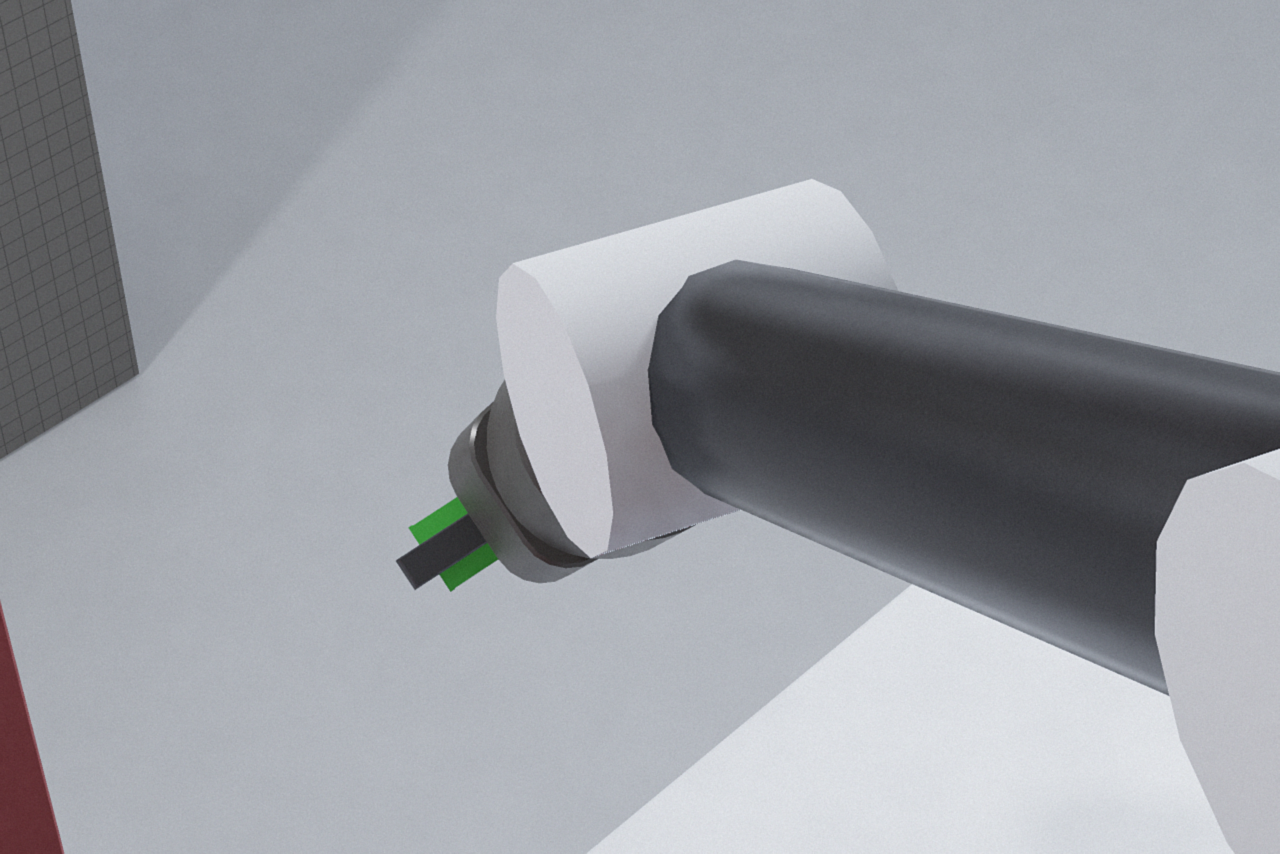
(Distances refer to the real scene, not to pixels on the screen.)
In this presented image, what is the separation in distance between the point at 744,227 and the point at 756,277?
0.035 m

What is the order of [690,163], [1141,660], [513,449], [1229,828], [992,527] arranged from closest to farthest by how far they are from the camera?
1. [1229,828]
2. [1141,660]
3. [992,527]
4. [513,449]
5. [690,163]

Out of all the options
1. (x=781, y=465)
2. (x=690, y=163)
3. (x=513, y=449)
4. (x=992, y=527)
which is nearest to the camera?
(x=992, y=527)

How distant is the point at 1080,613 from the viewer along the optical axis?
41.1 centimetres

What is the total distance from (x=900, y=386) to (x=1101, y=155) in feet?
6.624

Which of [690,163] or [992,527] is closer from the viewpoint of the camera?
[992,527]

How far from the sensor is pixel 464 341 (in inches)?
88.57

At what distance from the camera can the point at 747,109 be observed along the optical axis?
2.487 metres

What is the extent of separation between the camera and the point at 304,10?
2.606 metres

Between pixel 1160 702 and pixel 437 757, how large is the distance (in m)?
0.997

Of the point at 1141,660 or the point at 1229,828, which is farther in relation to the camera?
the point at 1141,660

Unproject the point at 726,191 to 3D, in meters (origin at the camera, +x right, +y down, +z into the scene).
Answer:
(0.079, -0.216, 2.397)

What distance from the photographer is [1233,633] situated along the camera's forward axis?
34.5cm

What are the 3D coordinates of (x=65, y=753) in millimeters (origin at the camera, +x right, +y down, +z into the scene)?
(-423, 240, 1923)

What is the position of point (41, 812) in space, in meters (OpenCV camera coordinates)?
(-0.074, 0.047, 0.322)

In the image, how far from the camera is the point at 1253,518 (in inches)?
13.04

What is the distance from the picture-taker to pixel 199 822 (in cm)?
187.7

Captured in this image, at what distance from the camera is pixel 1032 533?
0.418 m

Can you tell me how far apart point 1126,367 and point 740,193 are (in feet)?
6.510

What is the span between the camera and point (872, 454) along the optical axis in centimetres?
47.0

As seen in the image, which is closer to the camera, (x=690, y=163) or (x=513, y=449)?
(x=513, y=449)

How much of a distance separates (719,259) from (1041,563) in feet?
0.612

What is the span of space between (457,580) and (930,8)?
1.936 m
